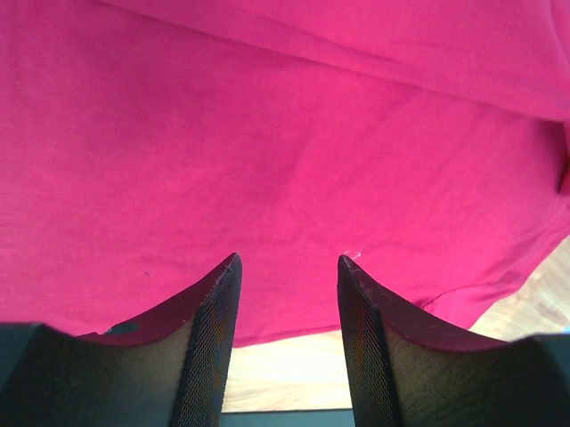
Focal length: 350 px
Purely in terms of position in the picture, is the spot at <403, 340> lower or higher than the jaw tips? lower
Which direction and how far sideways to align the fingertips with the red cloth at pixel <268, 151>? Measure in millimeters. left 14 millimeters
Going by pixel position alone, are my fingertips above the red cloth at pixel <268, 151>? no
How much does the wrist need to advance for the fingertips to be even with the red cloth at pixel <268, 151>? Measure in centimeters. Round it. 9 centimeters
